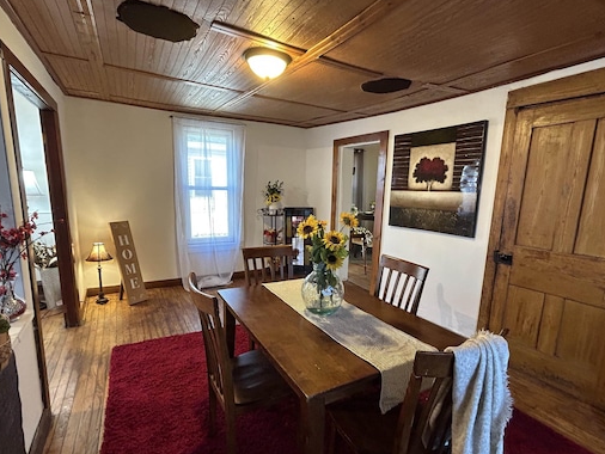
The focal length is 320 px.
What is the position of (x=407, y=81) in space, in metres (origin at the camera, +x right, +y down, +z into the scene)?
(0.84, -1.16, 2.62)

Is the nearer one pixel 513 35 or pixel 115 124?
pixel 513 35

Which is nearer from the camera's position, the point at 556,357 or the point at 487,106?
the point at 556,357

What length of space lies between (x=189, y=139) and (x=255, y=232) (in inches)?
61.0

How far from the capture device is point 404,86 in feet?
8.93

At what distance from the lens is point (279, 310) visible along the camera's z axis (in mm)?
1768

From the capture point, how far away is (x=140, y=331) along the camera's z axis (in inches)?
118

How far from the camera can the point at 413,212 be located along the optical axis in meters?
3.25

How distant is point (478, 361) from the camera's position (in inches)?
37.8

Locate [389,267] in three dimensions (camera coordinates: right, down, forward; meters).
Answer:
(0.61, 0.29, 2.22)

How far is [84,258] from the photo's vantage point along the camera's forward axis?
12.4 ft

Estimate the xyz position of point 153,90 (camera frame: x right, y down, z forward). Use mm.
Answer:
(-1440, -1311, 3191)

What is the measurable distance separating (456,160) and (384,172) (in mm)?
885

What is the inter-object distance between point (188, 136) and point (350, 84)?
7.52 feet

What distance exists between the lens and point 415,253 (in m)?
3.26

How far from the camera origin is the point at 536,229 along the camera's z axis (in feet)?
7.44

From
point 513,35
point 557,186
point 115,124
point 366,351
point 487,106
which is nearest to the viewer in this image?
point 366,351

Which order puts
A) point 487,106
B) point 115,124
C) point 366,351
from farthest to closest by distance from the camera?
point 115,124
point 487,106
point 366,351

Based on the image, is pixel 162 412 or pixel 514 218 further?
pixel 514 218

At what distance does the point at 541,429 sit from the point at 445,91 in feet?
8.43

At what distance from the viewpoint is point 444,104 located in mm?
2996

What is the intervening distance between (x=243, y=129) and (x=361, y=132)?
1.58 m

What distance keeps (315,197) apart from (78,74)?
120 inches
